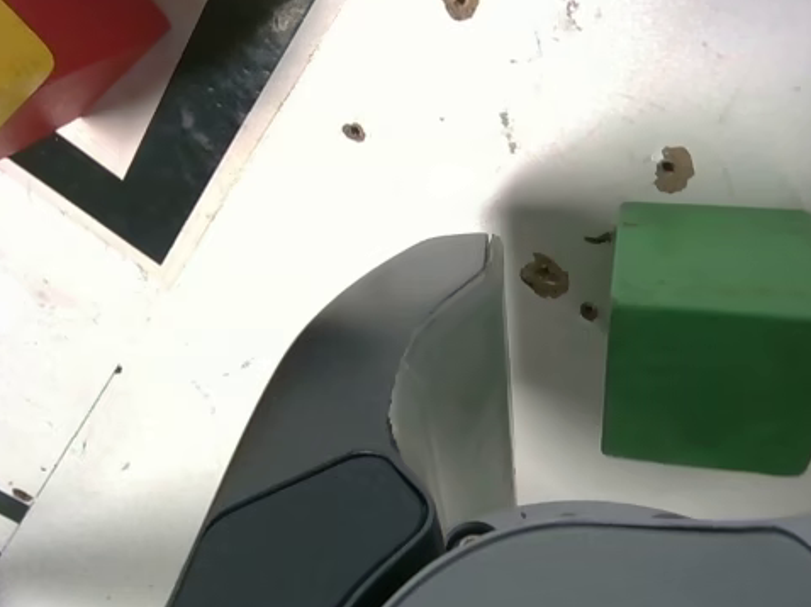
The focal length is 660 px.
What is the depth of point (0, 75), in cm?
10.1
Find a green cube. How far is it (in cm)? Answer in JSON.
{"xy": [728, 314], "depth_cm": 11.2}
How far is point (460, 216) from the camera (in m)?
0.157
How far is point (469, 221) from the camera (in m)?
0.157
